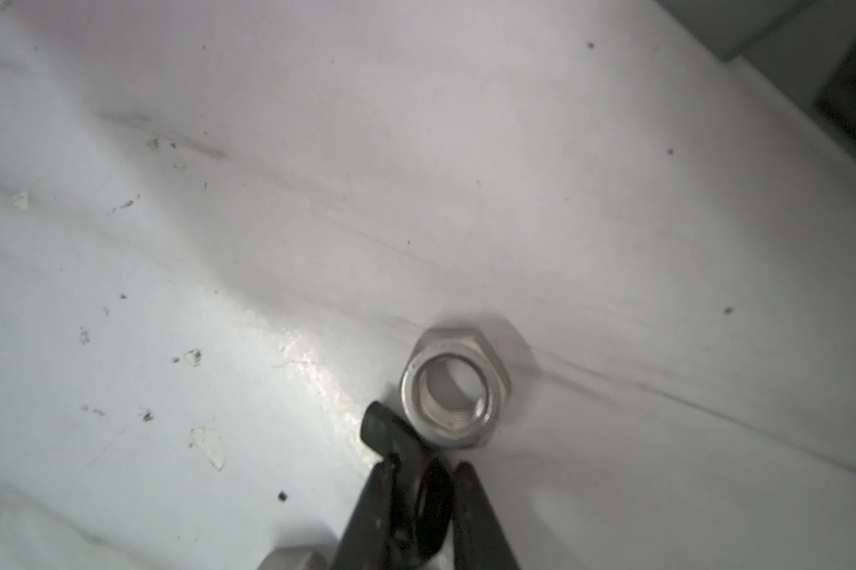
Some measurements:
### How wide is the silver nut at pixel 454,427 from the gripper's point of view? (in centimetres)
2.3 cm

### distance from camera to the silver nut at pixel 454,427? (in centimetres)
8.9 cm

